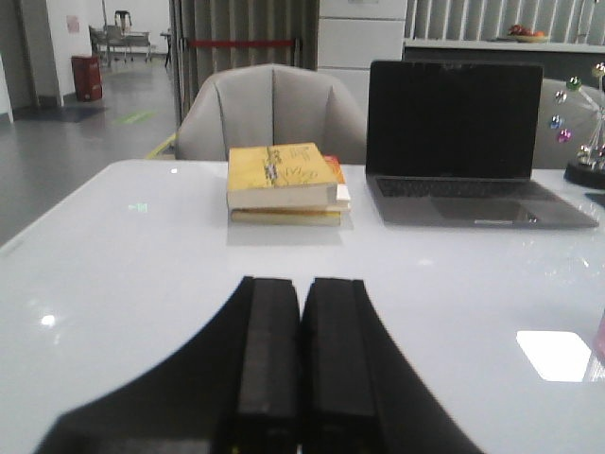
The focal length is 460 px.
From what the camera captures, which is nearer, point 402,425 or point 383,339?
point 402,425

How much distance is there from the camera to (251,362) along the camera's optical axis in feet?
0.272

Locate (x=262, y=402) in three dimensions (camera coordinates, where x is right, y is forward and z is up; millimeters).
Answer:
(-6, 74, -31)

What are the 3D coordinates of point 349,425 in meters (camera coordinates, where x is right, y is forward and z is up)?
(0.007, 0.070, -0.033)

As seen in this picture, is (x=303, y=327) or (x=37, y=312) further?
(x=37, y=312)

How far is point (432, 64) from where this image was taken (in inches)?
31.62

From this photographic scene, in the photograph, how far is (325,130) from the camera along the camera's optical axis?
3.880ft

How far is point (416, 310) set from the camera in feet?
1.502

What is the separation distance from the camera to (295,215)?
2.090 feet

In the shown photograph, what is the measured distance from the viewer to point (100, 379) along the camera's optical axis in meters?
0.360

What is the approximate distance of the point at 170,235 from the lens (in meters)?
0.609

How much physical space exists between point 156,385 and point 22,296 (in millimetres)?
473

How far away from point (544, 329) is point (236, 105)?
905 millimetres

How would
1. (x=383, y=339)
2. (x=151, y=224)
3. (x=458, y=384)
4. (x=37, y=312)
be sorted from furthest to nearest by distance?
(x=151, y=224) > (x=37, y=312) > (x=458, y=384) > (x=383, y=339)

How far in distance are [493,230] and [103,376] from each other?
516mm

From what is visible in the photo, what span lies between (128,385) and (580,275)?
576 mm

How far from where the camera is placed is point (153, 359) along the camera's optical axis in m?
0.382

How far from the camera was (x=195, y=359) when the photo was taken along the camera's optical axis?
0.082 metres

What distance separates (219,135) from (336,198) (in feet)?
1.990

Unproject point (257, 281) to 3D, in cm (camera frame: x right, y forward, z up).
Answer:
(-1.1, 11.4, -1.9)

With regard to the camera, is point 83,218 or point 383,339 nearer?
point 383,339

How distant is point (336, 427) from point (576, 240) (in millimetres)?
657

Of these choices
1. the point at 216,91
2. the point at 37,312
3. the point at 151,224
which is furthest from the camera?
the point at 216,91
